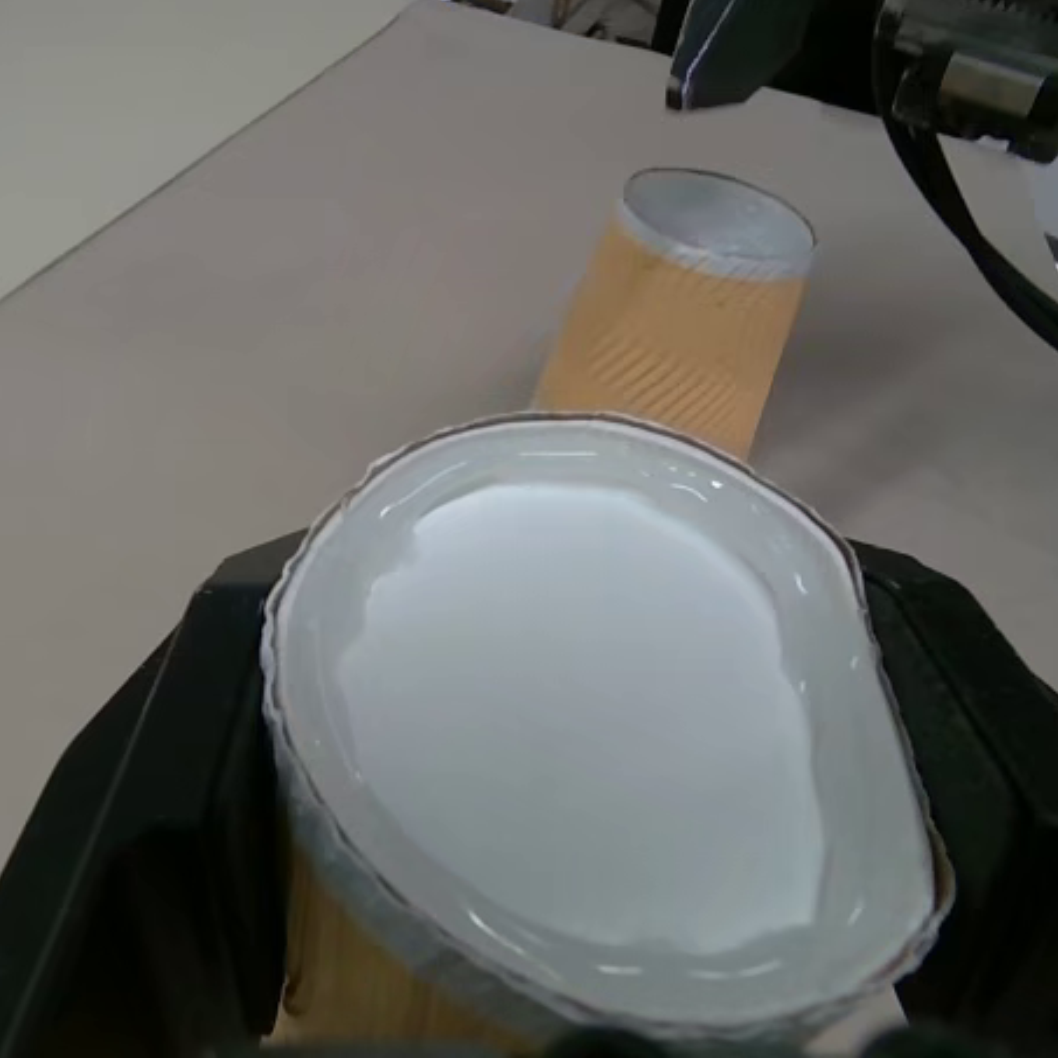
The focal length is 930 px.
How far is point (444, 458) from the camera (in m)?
0.081
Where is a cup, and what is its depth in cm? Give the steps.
Location: (673, 335)
Opposite edges: (583, 276), (783, 343)
Size in pixels = sqrt((783 - 583)^2 + (343 - 276)^2) = 211 px
Real size ≈ 5.5 cm
Distance = focal length * real size / size in pixels = 930 * 5.5 / 211 = 24.2 cm
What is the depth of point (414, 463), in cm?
8.1
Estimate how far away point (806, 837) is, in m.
0.063
